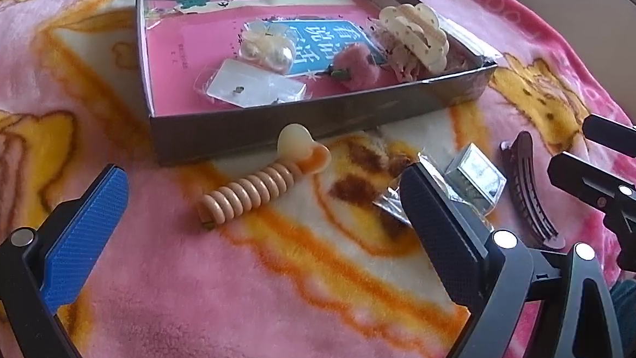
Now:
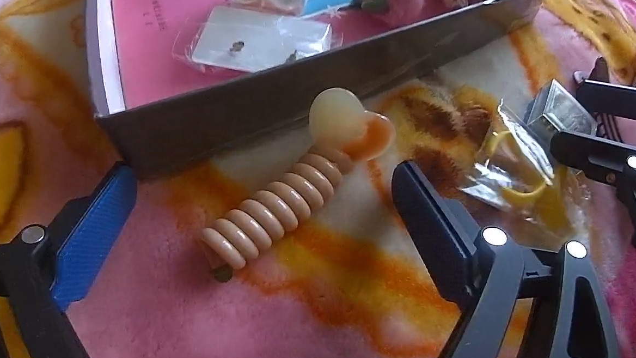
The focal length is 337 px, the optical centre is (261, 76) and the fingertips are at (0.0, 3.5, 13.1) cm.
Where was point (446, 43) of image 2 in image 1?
[386, 107]
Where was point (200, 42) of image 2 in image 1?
[213, 82]
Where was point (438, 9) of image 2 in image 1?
[388, 82]
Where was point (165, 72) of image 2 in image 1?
[186, 98]
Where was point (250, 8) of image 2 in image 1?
[251, 64]
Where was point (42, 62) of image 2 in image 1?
[88, 73]
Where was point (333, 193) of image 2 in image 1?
[285, 190]
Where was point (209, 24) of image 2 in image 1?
[221, 71]
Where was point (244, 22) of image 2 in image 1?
[245, 73]
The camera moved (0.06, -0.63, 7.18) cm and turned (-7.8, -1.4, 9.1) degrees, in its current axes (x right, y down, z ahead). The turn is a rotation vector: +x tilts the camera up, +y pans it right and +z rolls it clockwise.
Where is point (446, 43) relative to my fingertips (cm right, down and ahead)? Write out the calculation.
Same point in image 1: (386, 107)
Lens distortion: too large to triangulate
Depth by eye ≈ 14.8 cm
Right of the camera ≈ 9.1 cm
Down from the camera ≈ -1.6 cm
From the fingertips = (right, down, depth) - fingertips = (9.1, -1.6, 14.8) - (0.0, 3.5, 13.1) = (9.1, -5.1, 1.7) cm
Would the fingertips close on that exact spot? no
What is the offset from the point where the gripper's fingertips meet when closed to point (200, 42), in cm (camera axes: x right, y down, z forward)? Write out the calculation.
Same point in image 1: (213, 82)
Lens distortion: small
Without the rotation = (213, 82) rotated by (7.8, 1.4, -9.1) degrees = (219, 43)
Disparity in x = 219 - 200 = 19 px
Pixels from centre = 219 - 261 = -42 px
Depth = (focal length * move right - pixels from centre * move ahead) / disparity = (337 * 0.06 - (-42) * 7.18) / 19 = (20.22 - (-301.56)) / 19 = 321.78 / 19 = 16.9 cm
Right of the camera = (x - centre x) * depth / focal length = (200 - 261) * 16.9 / 337 = -3.1 cm
Down from the camera = (y - centre y) * depth / focal length = (42 - 76) * 16.9 / 337 = -1.7 cm
From the fingertips = (right, down, depth) - fingertips = (-3.1, -1.7, 16.9) - (0.0, 3.5, 13.1) = (-3.1, -5.2, 3.8) cm
Would the fingertips close on that exact spot? no
